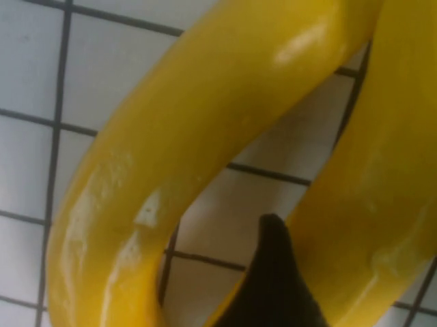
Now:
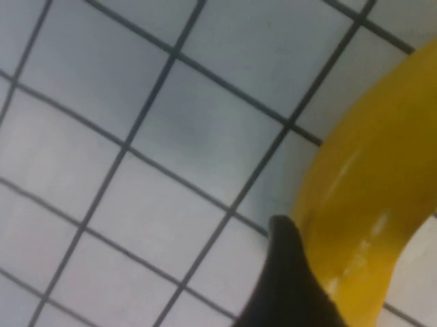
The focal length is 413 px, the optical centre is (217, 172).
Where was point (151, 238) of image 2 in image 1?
out of view
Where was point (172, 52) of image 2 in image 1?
out of view
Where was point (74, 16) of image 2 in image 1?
out of view
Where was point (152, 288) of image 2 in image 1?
out of view
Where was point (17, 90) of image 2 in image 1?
out of view
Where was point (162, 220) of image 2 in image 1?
out of view
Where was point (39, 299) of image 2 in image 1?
out of view
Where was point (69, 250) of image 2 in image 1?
out of view
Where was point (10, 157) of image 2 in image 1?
out of view
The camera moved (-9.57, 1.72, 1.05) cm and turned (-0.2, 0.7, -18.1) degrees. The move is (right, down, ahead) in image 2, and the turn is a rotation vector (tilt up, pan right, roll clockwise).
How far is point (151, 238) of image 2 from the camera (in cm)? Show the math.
Same point in image 1: out of view, so can't triangulate
Depth ≈ 17.5 cm
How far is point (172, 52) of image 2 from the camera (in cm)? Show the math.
Same point in image 1: out of view, so can't triangulate
Depth ≈ 15.3 cm
